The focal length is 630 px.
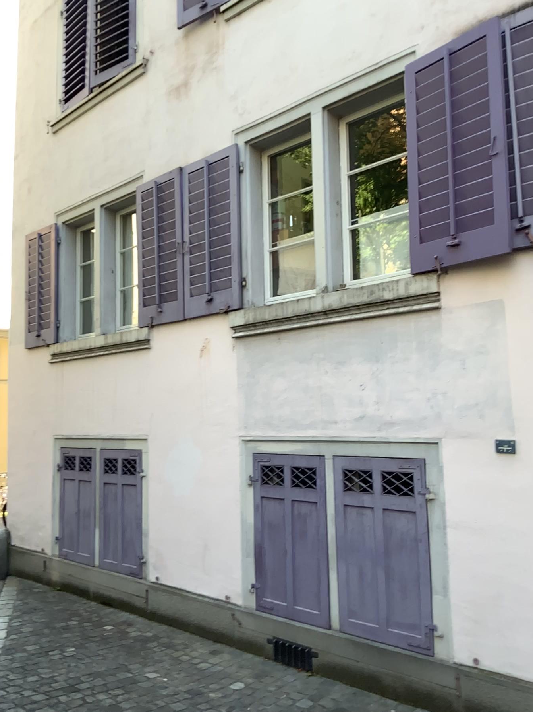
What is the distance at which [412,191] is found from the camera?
12.9 feet

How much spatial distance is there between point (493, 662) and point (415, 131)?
3123 millimetres

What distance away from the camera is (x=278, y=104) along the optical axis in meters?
4.84

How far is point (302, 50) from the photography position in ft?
15.4

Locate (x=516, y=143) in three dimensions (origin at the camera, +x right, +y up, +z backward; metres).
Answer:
(1.38, 1.17, -3.49)

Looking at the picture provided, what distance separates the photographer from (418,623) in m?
3.84

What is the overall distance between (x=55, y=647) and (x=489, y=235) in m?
4.17

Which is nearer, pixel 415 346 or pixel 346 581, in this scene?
pixel 415 346

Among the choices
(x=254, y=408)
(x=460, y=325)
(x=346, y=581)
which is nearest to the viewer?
(x=460, y=325)

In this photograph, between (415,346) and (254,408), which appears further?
(254,408)

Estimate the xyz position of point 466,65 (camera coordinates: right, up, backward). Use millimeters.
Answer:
(1155, 1677, -3657)

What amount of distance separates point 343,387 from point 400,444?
1.84ft

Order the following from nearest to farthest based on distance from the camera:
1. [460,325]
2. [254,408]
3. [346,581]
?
[460,325] → [346,581] → [254,408]

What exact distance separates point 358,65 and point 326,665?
13.2ft

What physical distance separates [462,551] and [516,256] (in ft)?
5.59

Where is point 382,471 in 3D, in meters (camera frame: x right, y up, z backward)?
(0.75, -0.74, -4.08)

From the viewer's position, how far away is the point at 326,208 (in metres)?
4.48

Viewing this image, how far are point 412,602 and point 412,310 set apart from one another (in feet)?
5.89

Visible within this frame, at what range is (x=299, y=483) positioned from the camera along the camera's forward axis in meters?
4.54

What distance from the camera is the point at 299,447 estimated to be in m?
4.53

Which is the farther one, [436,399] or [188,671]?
[188,671]

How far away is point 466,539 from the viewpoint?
365 cm

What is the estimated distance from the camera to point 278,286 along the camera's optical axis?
480 centimetres
